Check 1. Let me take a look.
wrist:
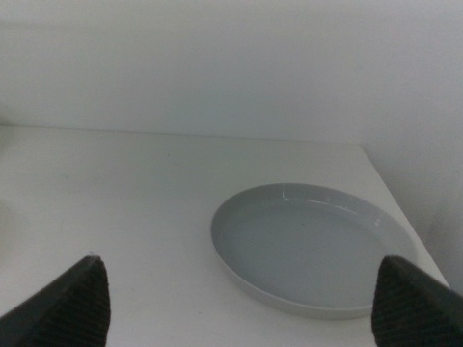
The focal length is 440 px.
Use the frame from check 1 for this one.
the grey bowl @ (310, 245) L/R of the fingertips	right
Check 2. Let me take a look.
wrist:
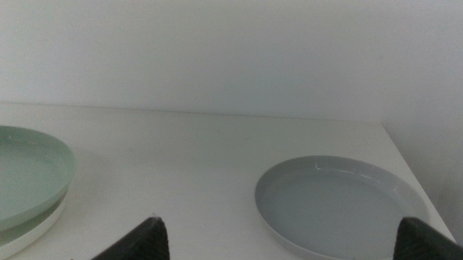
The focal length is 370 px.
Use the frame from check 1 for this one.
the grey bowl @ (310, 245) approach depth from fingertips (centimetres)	26
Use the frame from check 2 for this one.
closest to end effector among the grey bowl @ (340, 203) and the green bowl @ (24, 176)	grey bowl
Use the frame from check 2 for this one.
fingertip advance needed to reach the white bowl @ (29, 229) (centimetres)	20
